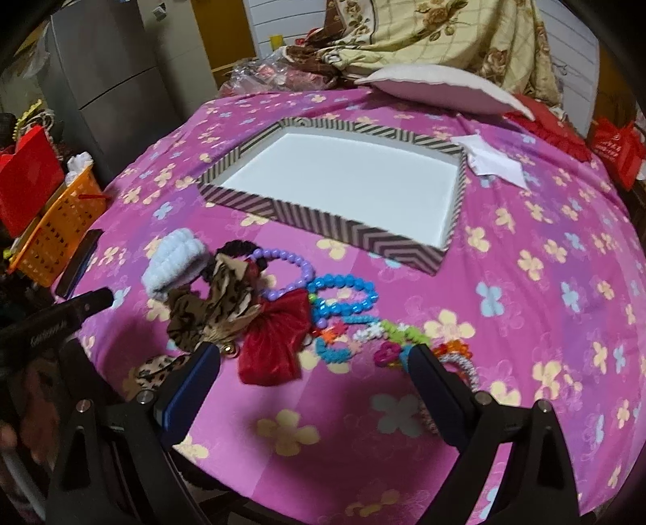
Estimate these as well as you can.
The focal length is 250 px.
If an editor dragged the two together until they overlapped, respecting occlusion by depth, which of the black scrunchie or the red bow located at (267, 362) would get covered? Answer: the black scrunchie
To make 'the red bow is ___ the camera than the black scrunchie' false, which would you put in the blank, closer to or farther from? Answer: farther from
